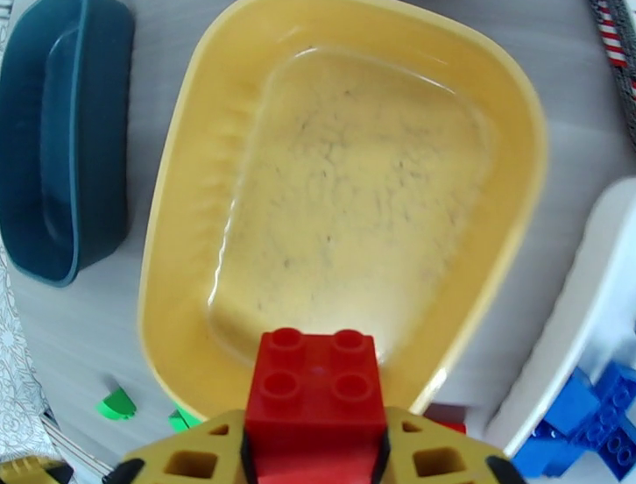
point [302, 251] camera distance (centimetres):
22.5
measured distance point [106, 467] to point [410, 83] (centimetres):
63.8
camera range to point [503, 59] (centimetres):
11.0
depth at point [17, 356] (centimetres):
45.3
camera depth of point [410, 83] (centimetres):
17.9
